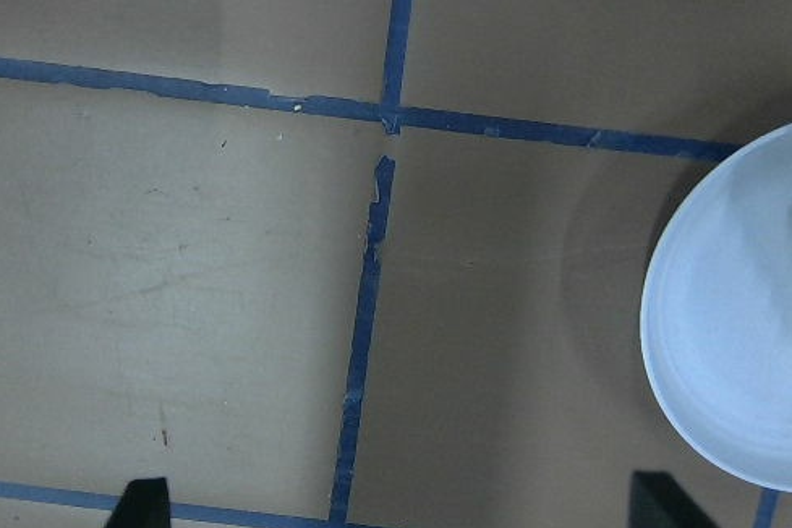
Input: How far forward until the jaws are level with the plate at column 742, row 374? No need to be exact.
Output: 0.24 meters more.
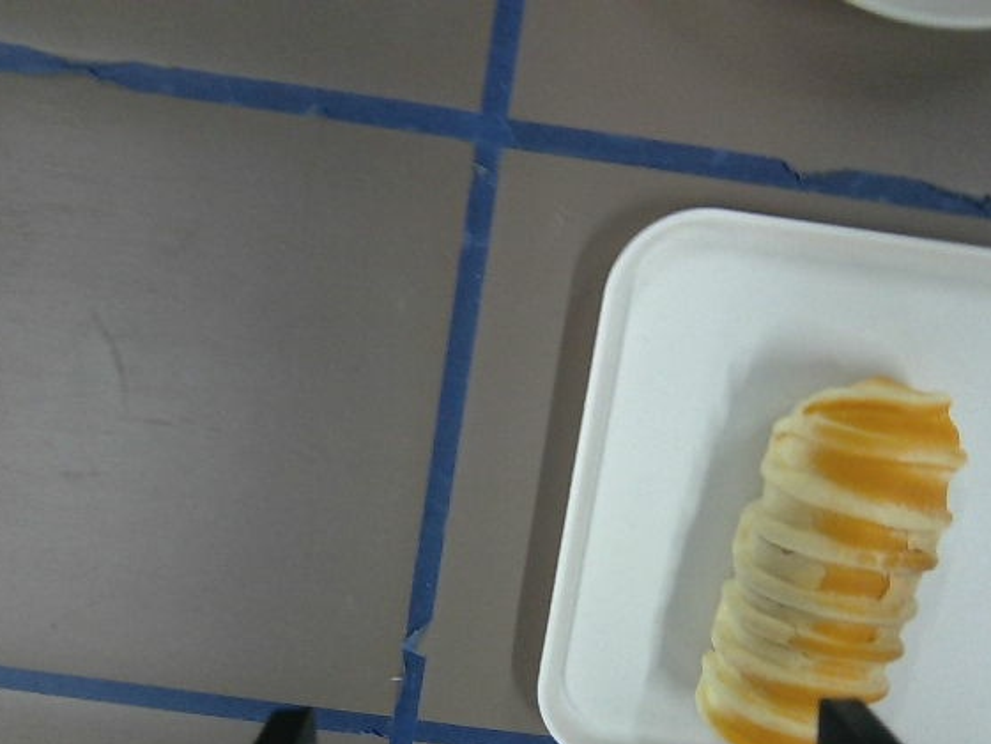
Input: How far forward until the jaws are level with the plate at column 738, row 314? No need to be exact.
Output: 0.15 meters more.
